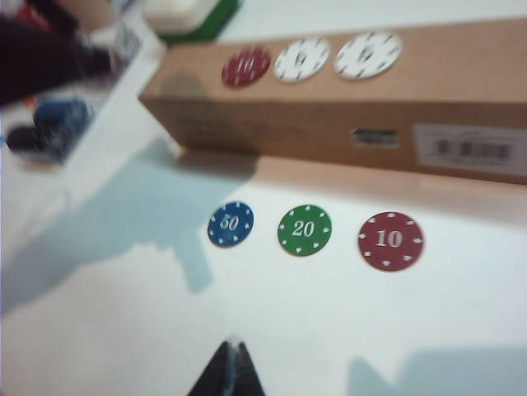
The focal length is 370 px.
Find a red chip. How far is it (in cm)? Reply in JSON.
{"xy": [390, 237], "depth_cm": 22.9}
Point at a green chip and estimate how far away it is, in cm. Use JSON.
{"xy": [305, 228], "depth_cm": 25.6}
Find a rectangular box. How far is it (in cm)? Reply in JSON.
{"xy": [445, 113], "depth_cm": 19.5}
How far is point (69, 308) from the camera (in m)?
0.302
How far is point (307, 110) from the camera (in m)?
0.237
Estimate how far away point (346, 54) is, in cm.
23.7
